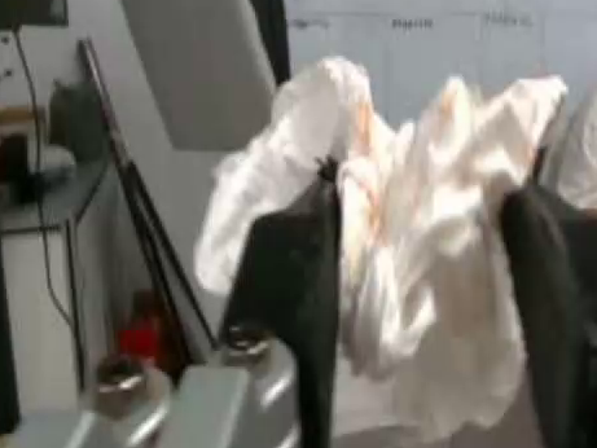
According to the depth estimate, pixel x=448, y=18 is 2.93 m from the camera.
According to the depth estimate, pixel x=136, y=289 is 3.03 m from the camera.
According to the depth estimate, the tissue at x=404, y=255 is 0.12 m from the camera.
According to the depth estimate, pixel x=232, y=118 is 1.74 m from the camera.
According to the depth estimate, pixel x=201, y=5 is 1.58 m from the camera.
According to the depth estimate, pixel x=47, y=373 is 1.81 m from the camera.
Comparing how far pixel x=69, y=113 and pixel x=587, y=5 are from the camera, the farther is pixel x=587, y=5.
